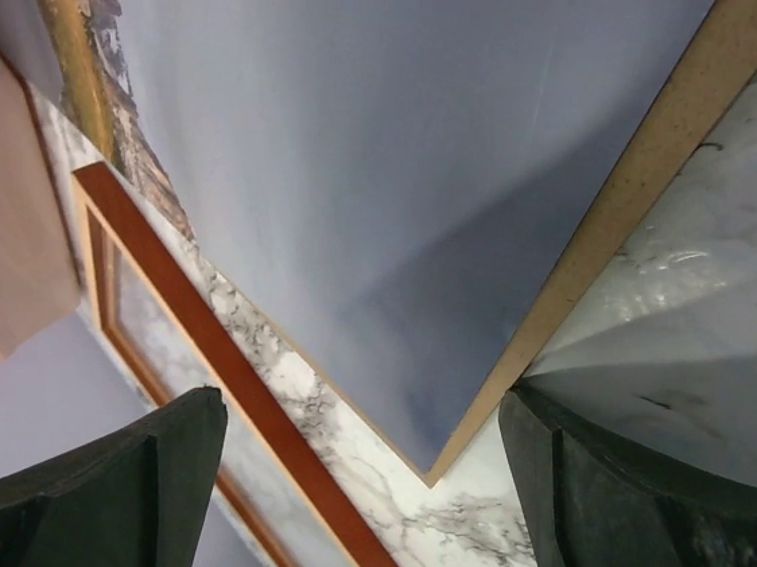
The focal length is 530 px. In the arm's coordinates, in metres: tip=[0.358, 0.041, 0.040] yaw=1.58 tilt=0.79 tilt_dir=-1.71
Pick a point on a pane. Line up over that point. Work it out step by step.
Pane: pixel (159, 342)
Where the gripper would land: (431, 344)
Offset right in the image ≈ -0.306 m
Offset up in the image ≈ -0.218 m
Image right, in the arm's axes = (cos(yaw), sin(yaw)) = (cos(1.58), sin(1.58)) = (-0.009, 1.000)
Image up, in the arm's axes = (-sin(yaw), cos(yaw)) = (-1.000, -0.009)
Move = offset right × image right + offset up × image up = -0.306 × (-0.009, 1.000) + (-0.218) × (-1.000, -0.009) = (0.221, -0.304) m
Target = tip + move = (0.358, 0.041) + (0.221, -0.304) = (0.579, -0.263) m
Distance to move = √(0.221² + (-0.304)²) = 0.376 m
Lined up before the move (within 0.02 m)? 0.376 ≥ 0.02, so no
